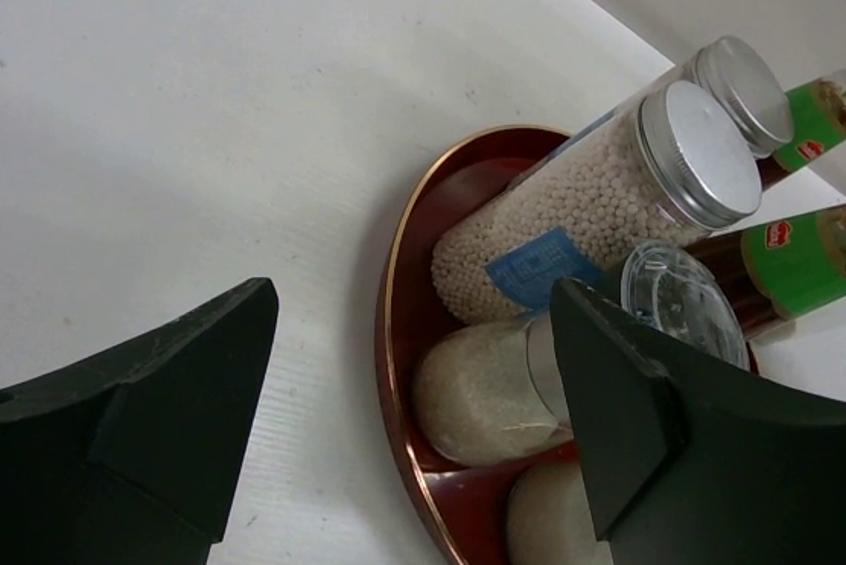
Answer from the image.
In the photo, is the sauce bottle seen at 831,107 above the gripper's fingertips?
yes
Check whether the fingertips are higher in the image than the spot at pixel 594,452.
yes
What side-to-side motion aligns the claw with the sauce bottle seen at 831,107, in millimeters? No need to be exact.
right by 201
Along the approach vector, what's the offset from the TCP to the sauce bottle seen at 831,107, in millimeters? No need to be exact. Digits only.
145
